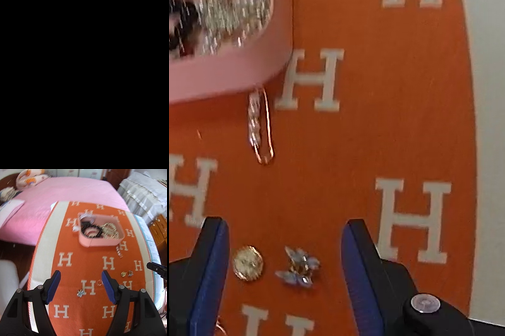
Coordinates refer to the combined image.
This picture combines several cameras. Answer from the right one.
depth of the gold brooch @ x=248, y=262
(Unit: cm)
24.7 centimetres.
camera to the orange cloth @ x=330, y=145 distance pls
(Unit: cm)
26.3 centimetres.
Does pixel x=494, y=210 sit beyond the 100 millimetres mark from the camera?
Yes.
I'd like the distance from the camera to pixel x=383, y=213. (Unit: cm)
24.3 centimetres.
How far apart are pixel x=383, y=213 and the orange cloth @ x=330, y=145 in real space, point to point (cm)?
6.0 centimetres.
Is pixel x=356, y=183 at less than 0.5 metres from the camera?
Yes.
